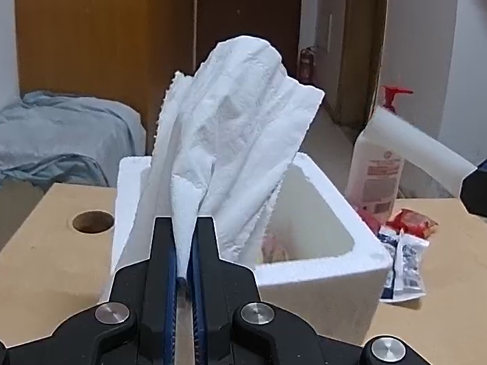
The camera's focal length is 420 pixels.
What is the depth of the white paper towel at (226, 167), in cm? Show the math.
Real span: about 4.8 cm
Opposite edges: (156, 140), (278, 187)
Span in the image = sqrt((278 - 156)^2 + (187 - 140)^2) = 131 px
Distance = focal length * real span / span in the image = 420 * 4.8 / 131 = 15.4 cm
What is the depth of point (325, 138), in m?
2.952
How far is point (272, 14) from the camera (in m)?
4.075
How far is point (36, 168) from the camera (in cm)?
137.1
